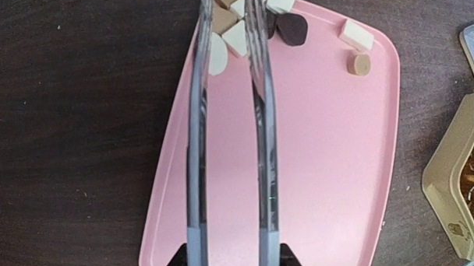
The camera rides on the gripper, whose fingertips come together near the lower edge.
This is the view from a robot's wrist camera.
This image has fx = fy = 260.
Operator: Tell me whether the jaws would still fall short of the tray at [326, 160] once pushed 8 cm along their axis.
Robot: yes
Operator: Give me the side offset to the tray at [326, 160], measured from the fingertips. (Unit: cm) Reply in plain English.
Robot: 8.7 cm to the right to line up with the tray at [326, 160].
